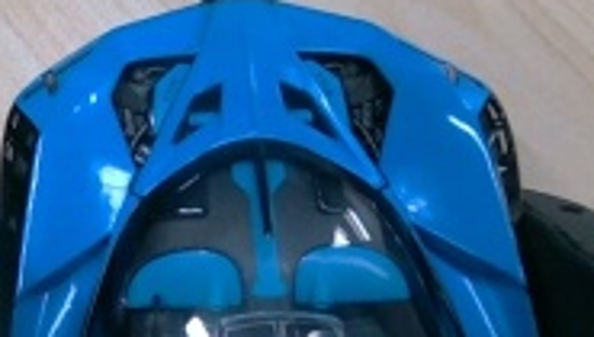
Can you tell how far the spot at (20, 296) is from the camera? In millimeters, please.
Answer:
About 70 mm.
Which one is deeper in the image, the spot at (46, 229) or the spot at (65, 43)?
Answer:
The spot at (65, 43) is the more distant one.
Does the spot at (277, 152) lie beyond 140 mm of the camera?
Answer:
No.
How far from the camera would you say the spot at (245, 133) is? In millimeters, please.
Answer:
Around 78 mm.
